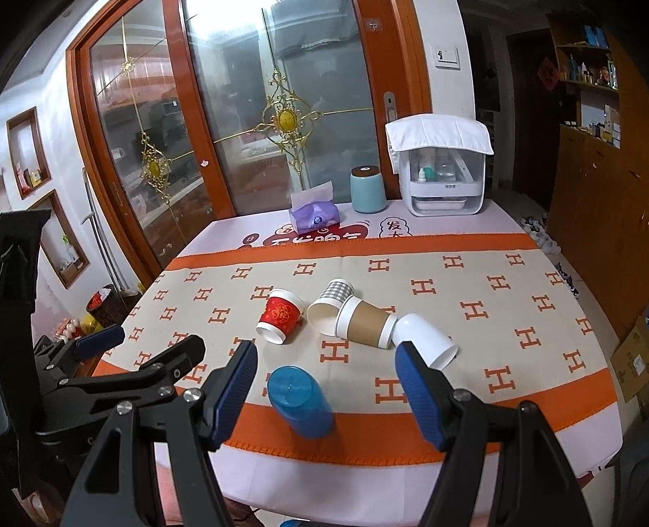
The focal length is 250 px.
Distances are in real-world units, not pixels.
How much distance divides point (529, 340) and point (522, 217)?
2288 mm

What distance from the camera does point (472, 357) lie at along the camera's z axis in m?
0.316

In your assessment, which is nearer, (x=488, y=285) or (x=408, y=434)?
(x=408, y=434)

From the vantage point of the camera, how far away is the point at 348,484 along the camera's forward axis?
209 millimetres

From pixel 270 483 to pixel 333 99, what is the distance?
93.9cm

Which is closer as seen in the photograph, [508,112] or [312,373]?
[312,373]

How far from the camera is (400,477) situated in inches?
8.01

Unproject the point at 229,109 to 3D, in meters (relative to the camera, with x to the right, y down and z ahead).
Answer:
(-0.337, -0.553, 0.727)

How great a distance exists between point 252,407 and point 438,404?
0.332 metres

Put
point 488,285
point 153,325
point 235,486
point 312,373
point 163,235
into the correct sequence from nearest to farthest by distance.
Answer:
1. point 235,486
2. point 312,373
3. point 488,285
4. point 153,325
5. point 163,235

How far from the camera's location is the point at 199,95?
2.246 ft

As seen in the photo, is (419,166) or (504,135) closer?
(419,166)

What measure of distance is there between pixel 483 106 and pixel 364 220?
2699 mm

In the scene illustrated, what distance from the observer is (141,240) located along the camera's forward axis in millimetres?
1144

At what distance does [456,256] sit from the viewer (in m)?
0.516

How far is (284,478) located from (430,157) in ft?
2.474

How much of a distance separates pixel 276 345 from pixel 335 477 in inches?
9.58

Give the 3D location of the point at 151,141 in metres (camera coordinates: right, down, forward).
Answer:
(-0.778, -0.567, 0.836)

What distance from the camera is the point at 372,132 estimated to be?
742mm

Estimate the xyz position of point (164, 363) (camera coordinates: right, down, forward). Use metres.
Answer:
(-0.086, 0.052, 0.107)

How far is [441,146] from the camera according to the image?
1.752ft

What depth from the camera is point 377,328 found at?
345mm

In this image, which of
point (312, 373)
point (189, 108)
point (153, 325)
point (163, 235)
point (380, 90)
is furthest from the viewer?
point (163, 235)
